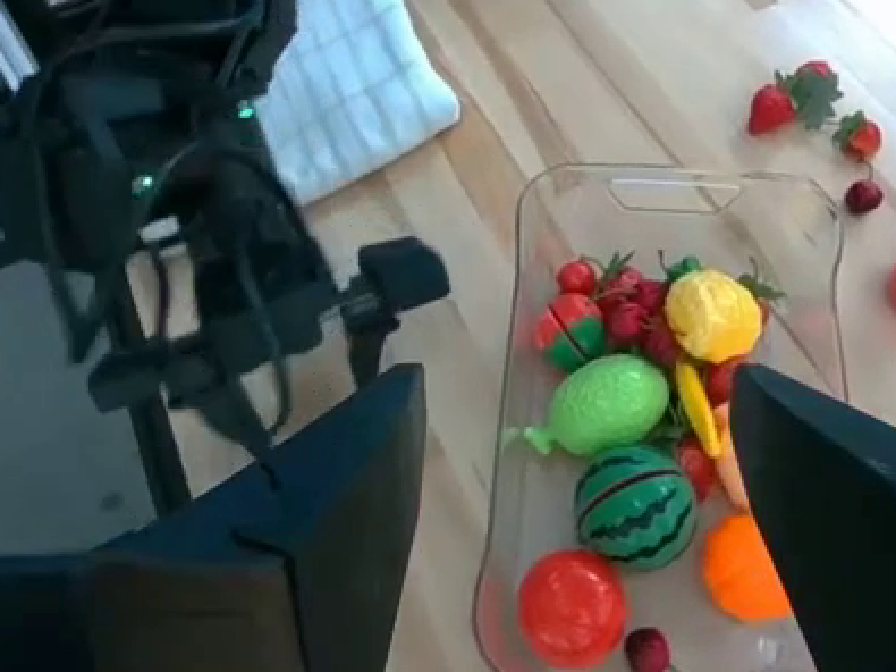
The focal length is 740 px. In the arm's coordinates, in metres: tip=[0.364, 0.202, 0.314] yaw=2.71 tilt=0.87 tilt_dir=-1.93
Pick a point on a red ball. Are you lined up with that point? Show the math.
Red ball: at (572, 598)
Going straight down, the gripper lands at: (596, 587)
Gap right in the image ≈ -0.011 m
Gap up in the image ≈ -0.005 m
Image right, in the arm's axes = (cos(yaw), sin(yaw)) = (cos(2.71), sin(2.71)) = (-0.908, 0.418)
Image up, in the arm's axes = (-sin(yaw), cos(yaw)) = (-0.418, -0.908)
Move = gap right × image right + gap up × image up = -0.011 × (-0.908, 0.418) + (-0.005) × (-0.418, -0.908) = (0.012, 0.000) m
Target = tip + move = (0.364, 0.202) + (0.012, 0.000) = (0.376, 0.202) m
Distance to move = √(0.012² + 0.000²) = 0.012 m
Lined up (within 0.02 m)? 0.012 < 0.02, so yes
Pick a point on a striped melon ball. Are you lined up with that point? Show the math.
Striped melon ball: at (634, 489)
Going straight down, the gripper lands at: (596, 587)
Gap right in the image ≈ 0.020 m
Gap up in the image ≈ 0.042 m
Image right, in the arm's axes = (cos(yaw), sin(yaw)) = (cos(2.71), sin(2.71)) = (-0.908, 0.418)
Image up, in the arm's axes = (-sin(yaw), cos(yaw)) = (-0.418, -0.908)
Move = gap right × image right + gap up × image up = 0.020 × (-0.908, 0.418) + 0.042 × (-0.418, -0.908) = (-0.036, -0.030) m
Target = tip + move = (0.364, 0.202) + (-0.036, -0.030) = (0.328, 0.172) m
Distance to move = √((-0.036)² + (-0.030)²) = 0.047 m
Lined up (within 0.02 m)? 0.047 ≥ 0.02, so no
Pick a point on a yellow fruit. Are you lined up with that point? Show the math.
Yellow fruit: at (715, 316)
Going straight down, the gripper lands at: (596, 587)
Gap right in the image ≈ 0.070 m
Gap up in the image ≈ 0.133 m
Image right, in the arm's axes = (cos(yaw), sin(yaw)) = (cos(2.71), sin(2.71)) = (-0.908, 0.418)
Image up, in the arm's axes = (-sin(yaw), cos(yaw)) = (-0.418, -0.908)
Move = gap right × image right + gap up × image up = 0.070 × (-0.908, 0.418) + 0.133 × (-0.418, -0.908) = (-0.119, -0.092) m
Target = tip + move = (0.364, 0.202) + (-0.119, -0.092) = (0.245, 0.110) m
Distance to move = √((-0.119)² + (-0.092)²) = 0.150 m
Lined up (within 0.02 m)? 0.150 ≥ 0.02, so no
